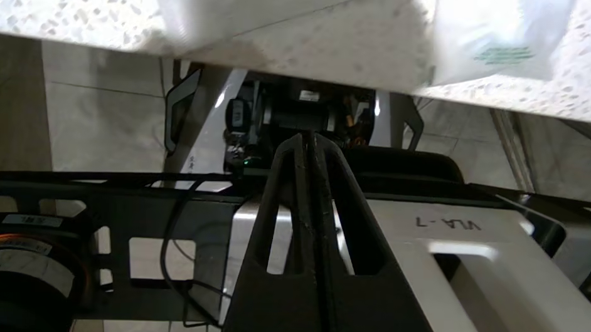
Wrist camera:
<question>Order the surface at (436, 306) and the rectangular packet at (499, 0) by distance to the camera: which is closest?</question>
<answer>the rectangular packet at (499, 0)</answer>
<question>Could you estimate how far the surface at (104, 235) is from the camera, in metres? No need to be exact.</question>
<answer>0.34 m</answer>
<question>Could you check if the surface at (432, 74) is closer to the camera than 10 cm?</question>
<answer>no</answer>
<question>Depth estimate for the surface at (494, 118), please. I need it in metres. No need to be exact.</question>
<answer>1.26 m</answer>
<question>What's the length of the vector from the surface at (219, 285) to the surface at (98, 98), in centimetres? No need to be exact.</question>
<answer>89 cm</answer>
